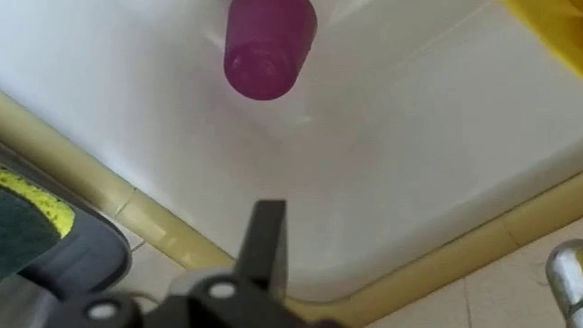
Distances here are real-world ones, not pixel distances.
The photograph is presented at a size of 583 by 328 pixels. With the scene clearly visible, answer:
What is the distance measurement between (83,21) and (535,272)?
386mm

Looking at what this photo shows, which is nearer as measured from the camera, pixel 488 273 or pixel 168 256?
pixel 488 273

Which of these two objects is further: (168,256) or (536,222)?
(168,256)

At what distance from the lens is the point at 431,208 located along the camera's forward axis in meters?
0.518

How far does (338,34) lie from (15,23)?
25.6 cm

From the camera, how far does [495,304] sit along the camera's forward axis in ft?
1.538

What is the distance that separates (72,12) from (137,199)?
6.00 inches

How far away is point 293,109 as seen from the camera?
2.049 ft

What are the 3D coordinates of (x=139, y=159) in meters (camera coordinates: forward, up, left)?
(0.507, 0.004, 0.113)

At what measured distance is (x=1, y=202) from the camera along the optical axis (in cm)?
39.6

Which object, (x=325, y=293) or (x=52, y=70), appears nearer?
(x=52, y=70)

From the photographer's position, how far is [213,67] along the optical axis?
0.598 m

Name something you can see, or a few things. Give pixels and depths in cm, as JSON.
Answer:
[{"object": "purple cup", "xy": [269, 38], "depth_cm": 51.0}]

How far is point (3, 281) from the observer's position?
0.455 m

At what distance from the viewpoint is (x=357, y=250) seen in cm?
54.5

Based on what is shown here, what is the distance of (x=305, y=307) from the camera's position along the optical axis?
0.575m

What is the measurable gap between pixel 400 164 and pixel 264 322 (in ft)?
1.520

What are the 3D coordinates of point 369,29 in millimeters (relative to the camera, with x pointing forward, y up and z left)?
(577, 118, -68)
